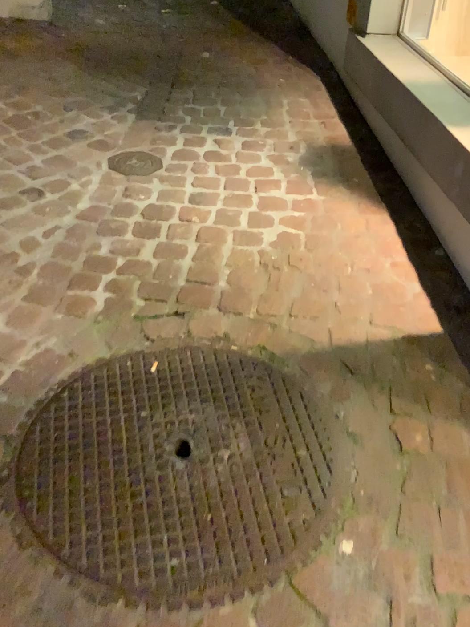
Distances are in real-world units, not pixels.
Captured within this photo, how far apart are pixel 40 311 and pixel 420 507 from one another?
109 centimetres

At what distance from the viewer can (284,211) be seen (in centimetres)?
238

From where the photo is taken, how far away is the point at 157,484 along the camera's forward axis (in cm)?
149

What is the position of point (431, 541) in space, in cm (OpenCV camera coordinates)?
(39, 45, 140)

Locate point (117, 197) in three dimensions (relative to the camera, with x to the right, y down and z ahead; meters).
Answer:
(-0.40, -0.39, 2.39)

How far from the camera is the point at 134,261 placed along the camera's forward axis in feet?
6.96

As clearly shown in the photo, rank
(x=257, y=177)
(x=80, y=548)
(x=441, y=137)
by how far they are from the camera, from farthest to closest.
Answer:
(x=257, y=177) → (x=441, y=137) → (x=80, y=548)

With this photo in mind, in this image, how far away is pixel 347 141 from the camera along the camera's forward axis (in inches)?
112

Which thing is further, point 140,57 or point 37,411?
point 140,57

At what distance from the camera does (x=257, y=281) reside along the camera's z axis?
6.78ft

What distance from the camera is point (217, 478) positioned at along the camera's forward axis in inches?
59.3

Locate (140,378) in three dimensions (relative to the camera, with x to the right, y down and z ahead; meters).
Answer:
(-0.23, 0.16, 1.75)

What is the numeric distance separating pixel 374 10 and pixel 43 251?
173 cm

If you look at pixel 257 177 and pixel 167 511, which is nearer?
pixel 167 511

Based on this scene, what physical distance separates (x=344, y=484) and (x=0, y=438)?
750 mm

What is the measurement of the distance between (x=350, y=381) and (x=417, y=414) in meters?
0.18

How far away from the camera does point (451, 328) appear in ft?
6.31

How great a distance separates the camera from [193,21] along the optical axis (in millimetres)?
4050

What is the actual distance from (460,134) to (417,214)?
15.5 inches

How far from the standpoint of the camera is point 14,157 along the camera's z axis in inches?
98.7

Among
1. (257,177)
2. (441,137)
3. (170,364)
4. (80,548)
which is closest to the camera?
(80,548)

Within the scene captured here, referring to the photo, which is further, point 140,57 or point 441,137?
point 140,57

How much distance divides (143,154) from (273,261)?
806 millimetres
